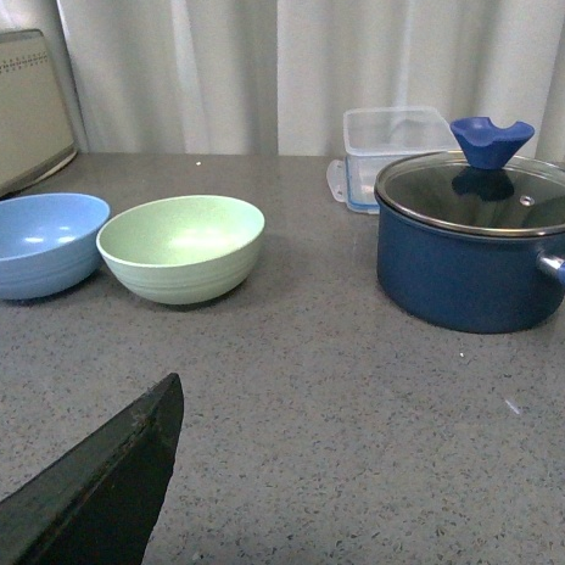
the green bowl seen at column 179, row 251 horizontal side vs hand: left
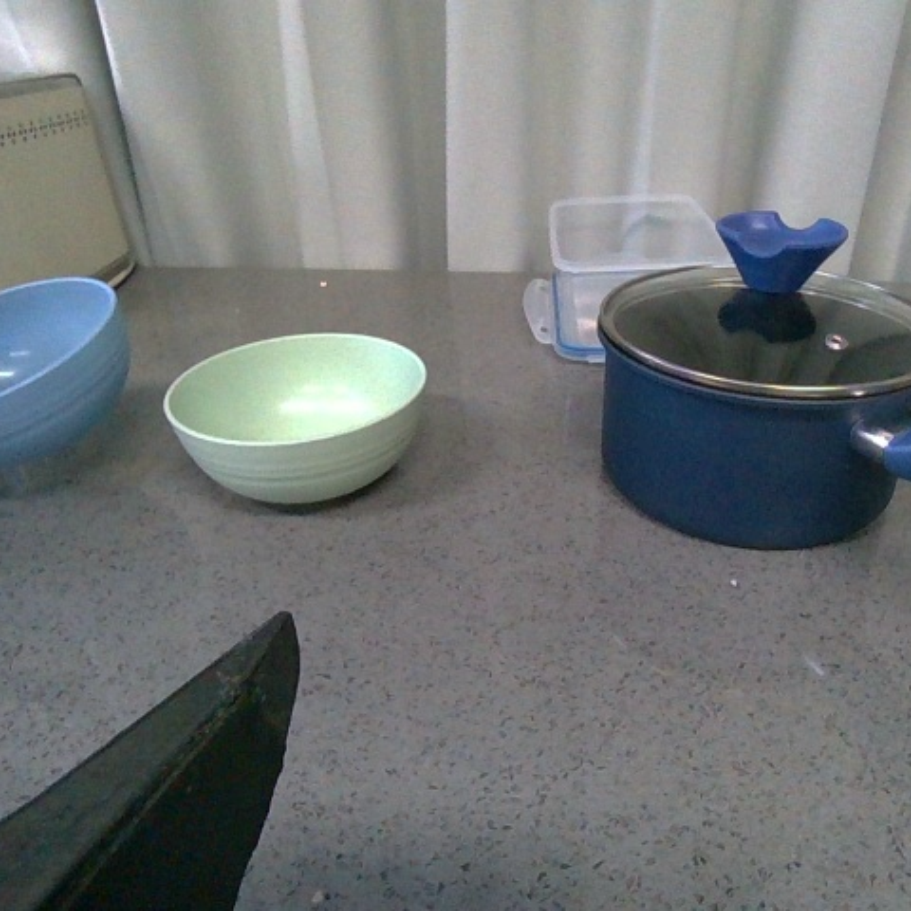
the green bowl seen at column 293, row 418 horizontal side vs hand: left
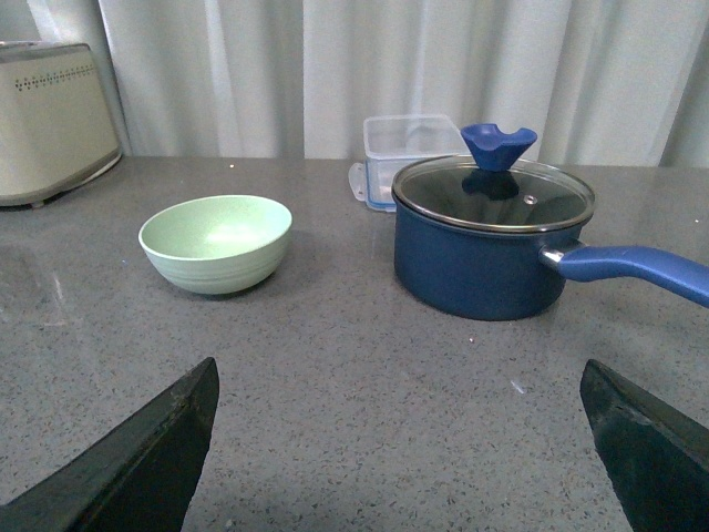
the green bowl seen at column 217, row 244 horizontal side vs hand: left
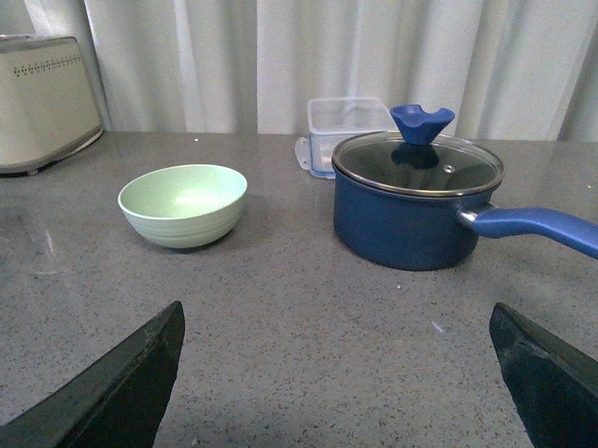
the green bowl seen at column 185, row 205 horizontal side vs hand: left
